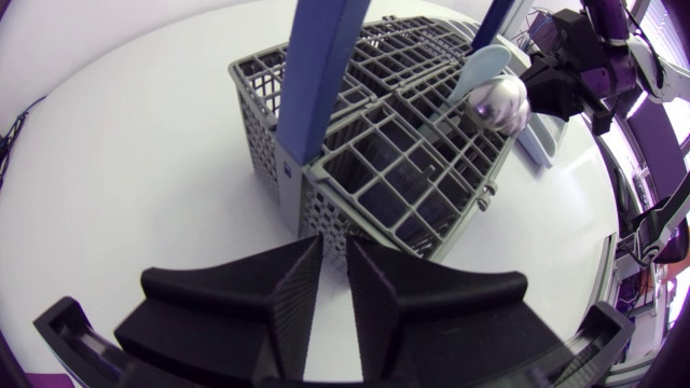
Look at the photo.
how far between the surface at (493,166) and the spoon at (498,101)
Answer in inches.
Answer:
The segment joining the surface at (493,166) and the spoon at (498,101) has a length of 1.8 inches.
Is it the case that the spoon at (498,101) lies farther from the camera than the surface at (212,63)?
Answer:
no
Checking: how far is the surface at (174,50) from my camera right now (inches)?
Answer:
The surface at (174,50) has a depth from the camera of 12.0 inches.
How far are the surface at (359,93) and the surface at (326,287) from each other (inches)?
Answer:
A straight line from the surface at (359,93) to the surface at (326,287) would be 5.8 inches long.
